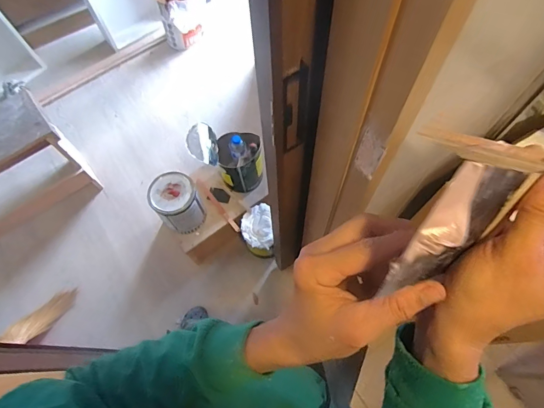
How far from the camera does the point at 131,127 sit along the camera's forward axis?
6.308 ft

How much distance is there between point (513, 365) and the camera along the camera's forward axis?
4.579 feet

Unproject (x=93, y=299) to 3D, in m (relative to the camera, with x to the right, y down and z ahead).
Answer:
(-0.776, 0.415, 1.539)

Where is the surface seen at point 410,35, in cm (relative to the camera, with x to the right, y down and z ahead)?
(13.1, -15.9, 33.3)

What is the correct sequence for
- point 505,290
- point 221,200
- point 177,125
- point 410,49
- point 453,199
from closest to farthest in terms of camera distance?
point 453,199 → point 505,290 → point 410,49 → point 221,200 → point 177,125

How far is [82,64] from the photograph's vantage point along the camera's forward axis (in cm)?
211.3

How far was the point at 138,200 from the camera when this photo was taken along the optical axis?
1719 millimetres

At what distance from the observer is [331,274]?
9.76 inches

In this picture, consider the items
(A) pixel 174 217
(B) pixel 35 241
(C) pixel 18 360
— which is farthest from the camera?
(B) pixel 35 241

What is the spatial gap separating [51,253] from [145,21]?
60.04 inches

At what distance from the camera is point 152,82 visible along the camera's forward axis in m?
2.067

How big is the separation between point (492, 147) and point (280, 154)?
0.430 meters

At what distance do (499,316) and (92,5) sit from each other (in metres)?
2.345

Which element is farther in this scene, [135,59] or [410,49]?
[135,59]

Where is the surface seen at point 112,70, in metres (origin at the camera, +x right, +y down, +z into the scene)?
(-0.945, -0.792, 2.103)

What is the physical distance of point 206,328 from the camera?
0.333 meters

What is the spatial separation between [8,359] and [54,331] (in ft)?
3.005

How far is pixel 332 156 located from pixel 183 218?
81.2 centimetres

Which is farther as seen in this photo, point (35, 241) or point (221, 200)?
point (35, 241)

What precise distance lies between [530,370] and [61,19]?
9.776ft

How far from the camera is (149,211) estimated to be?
1.664 m

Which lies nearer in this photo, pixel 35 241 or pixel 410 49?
pixel 410 49

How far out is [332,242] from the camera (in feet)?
0.883
